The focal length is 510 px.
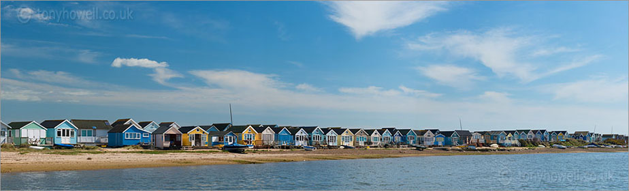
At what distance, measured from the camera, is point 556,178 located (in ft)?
153

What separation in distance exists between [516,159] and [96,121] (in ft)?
210

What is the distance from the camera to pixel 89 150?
5806 cm

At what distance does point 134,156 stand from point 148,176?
15408mm

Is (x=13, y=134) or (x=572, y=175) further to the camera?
(x=13, y=134)

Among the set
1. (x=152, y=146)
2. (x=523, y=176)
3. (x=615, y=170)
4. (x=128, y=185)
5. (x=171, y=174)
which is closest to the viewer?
(x=128, y=185)

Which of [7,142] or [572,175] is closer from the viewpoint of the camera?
[572,175]

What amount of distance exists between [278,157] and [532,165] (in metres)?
32.2

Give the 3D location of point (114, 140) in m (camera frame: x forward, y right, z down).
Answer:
(70.94, -27.86, 6.20)

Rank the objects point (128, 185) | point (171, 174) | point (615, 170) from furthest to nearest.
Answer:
1. point (615, 170)
2. point (171, 174)
3. point (128, 185)

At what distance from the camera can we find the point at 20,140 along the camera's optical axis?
65125mm

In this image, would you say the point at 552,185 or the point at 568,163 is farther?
the point at 568,163

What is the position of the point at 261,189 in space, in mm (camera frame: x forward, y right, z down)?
(33750, -3533, 6189)

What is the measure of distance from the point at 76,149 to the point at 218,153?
54.4 feet

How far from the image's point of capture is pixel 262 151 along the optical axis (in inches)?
2788

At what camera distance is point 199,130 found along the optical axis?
75.7 m

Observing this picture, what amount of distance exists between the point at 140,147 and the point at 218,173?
1174 inches

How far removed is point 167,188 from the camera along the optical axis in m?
32.6

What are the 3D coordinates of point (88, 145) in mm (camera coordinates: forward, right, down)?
(70062, -31069, 6868)

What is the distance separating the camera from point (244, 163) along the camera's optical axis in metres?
54.8

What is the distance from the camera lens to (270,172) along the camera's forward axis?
45344mm

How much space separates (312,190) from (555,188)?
18729 mm

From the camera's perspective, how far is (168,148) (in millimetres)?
69875
